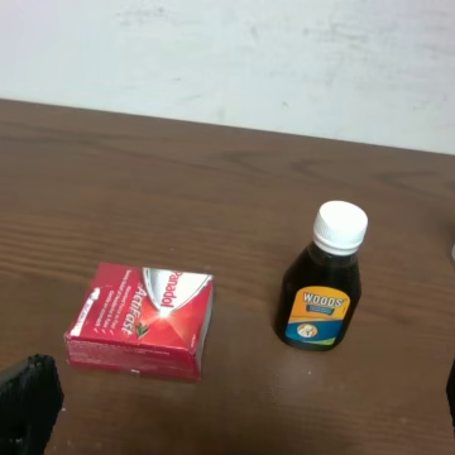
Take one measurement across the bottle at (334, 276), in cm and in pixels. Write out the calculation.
Real size ≈ 4.7 cm
Edges: (289, 268), (360, 282)
Size in the image = √((360 − 289)² + (282 − 268)²) = 72 px
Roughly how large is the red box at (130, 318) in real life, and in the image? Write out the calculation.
Real size ≈ 8.3 cm
Edges: (80, 312), (206, 327)
Size in the image = √((206 − 80)² + (327 − 312)²) = 127 px
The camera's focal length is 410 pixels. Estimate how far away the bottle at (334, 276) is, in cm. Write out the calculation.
Depth = focal length × real size / size in the image = 410 × 4.7 / 72 = 26.8 cm
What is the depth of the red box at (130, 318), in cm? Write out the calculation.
Depth = focal length × real size / size in the image = 410 × 8.3 / 127 = 26.8 cm
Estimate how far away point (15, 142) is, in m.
0.508
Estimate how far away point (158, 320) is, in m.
0.267
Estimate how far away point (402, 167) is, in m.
0.560
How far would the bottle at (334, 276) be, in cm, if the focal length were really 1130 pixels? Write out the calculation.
Depth = focal length × real size / size in the image = 1130 × 4.7 / 72 = 73.8 cm
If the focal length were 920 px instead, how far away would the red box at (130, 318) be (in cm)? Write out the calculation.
Depth = focal length × real size / size in the image = 920 × 8.3 / 127 = 60.1 cm
